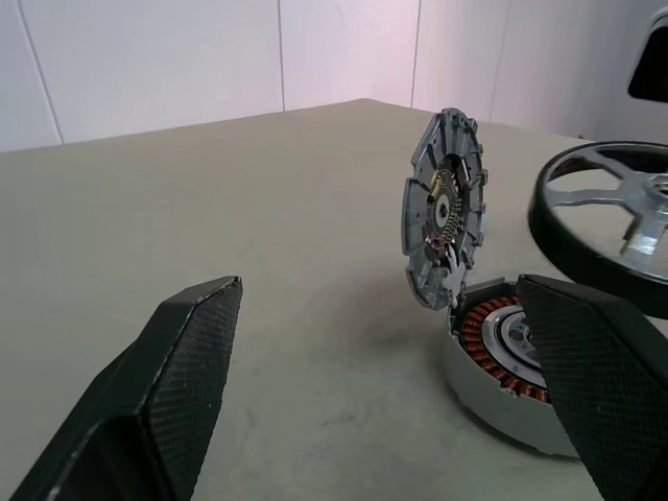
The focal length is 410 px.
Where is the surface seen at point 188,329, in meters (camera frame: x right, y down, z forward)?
(-0.025, 0.013, 0.071)

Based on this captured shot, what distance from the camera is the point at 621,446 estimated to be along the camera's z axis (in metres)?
0.066

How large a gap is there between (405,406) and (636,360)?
13.8 cm

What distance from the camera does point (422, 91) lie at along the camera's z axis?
3.056 ft

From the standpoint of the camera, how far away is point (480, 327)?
0.639ft

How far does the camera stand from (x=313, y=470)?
162 millimetres

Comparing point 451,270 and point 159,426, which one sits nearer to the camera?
point 159,426

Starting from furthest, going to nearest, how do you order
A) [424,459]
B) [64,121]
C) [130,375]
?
[64,121], [424,459], [130,375]

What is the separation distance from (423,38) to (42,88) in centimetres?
72.5

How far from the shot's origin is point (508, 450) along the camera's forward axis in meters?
0.167

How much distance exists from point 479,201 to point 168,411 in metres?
0.178

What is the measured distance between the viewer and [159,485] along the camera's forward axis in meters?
0.063

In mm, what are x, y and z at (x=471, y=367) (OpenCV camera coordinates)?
(59, 49, 177)

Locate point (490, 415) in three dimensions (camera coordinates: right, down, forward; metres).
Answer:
(0.066, 0.069, 0.174)

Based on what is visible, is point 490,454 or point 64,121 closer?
point 490,454

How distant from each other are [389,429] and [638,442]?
0.126m

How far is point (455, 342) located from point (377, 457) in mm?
61

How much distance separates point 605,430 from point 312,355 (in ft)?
0.526

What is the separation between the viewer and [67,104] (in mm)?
587

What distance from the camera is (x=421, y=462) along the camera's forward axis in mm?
163

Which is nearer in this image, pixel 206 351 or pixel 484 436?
pixel 206 351

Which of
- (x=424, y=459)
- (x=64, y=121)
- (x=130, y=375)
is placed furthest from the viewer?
(x=64, y=121)

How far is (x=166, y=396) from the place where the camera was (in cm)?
6.3
